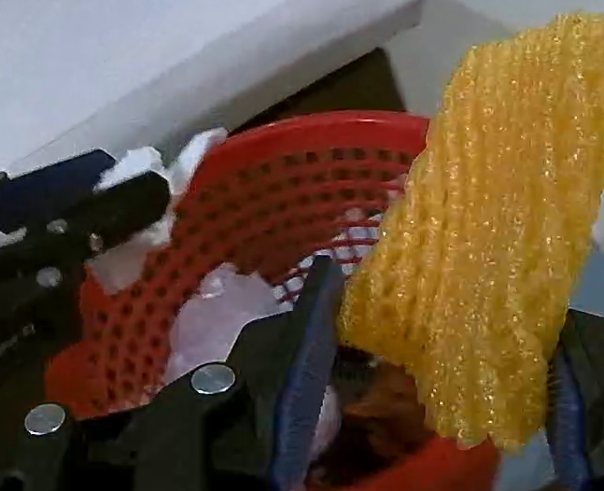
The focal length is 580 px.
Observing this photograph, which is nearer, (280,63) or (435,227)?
(435,227)

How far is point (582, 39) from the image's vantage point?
0.308 feet

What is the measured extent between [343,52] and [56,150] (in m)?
0.275

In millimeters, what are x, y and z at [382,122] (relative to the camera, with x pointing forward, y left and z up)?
(273, -39, 59)

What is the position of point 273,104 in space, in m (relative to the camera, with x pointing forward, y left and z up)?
(0.531, 0.029, 0.131)

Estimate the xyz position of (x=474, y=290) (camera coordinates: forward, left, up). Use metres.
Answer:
(0.096, -0.029, -0.008)

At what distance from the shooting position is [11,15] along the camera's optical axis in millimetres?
723

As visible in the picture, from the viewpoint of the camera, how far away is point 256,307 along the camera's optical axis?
0.247m

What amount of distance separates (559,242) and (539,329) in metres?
0.015

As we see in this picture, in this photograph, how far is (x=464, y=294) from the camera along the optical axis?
0.098 metres

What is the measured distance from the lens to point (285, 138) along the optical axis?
296 mm

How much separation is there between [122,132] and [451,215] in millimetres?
405

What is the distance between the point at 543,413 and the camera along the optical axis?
0.088 metres

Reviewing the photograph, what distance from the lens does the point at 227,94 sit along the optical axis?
0.480 m

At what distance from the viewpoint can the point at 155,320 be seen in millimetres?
297

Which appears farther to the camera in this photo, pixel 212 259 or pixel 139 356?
pixel 212 259

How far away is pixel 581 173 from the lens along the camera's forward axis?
3.52 inches

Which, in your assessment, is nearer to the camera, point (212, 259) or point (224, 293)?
point (224, 293)

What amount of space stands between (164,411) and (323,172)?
23.6cm

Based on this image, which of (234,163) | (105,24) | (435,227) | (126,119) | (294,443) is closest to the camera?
(294,443)

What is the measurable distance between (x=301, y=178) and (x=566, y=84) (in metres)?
0.221

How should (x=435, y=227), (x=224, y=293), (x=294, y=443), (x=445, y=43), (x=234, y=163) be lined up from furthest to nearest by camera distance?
(x=445, y=43) > (x=234, y=163) > (x=224, y=293) > (x=435, y=227) > (x=294, y=443)

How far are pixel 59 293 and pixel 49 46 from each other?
554 mm
